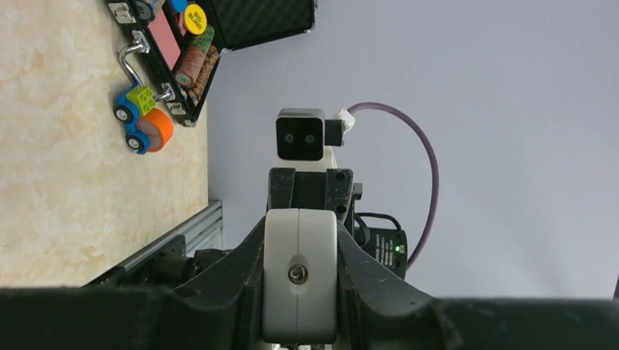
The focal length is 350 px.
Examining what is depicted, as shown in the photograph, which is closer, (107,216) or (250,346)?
(250,346)

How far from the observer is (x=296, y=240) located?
0.329 feet

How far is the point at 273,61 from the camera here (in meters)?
0.80

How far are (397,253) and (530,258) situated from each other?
0.65 metres

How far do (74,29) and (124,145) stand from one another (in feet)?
0.55

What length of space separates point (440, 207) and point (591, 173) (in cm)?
32.0

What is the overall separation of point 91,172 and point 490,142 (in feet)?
2.50

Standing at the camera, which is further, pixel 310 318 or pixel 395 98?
pixel 395 98

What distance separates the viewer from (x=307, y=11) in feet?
2.42

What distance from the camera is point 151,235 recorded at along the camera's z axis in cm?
60.2

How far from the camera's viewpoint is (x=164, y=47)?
1.846ft

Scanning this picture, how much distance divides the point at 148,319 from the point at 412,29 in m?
0.82

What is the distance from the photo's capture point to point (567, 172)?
778 mm

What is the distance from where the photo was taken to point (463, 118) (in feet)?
2.56

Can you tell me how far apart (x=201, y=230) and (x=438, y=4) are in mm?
704

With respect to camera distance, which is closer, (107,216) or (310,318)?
(310,318)

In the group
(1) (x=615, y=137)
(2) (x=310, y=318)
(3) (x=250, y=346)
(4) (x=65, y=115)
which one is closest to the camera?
(3) (x=250, y=346)

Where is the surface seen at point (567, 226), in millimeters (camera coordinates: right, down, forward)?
(580, 115, 800)

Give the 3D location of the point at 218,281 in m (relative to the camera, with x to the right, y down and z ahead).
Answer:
(-0.021, 0.024, 0.080)

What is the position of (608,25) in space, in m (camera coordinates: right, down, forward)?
(0.594, -0.297, 0.718)

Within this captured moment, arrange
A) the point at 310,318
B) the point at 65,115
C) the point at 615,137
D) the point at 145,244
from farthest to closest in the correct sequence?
the point at 615,137, the point at 145,244, the point at 65,115, the point at 310,318

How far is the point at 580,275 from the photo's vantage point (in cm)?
81.9

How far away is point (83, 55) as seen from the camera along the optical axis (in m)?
0.42
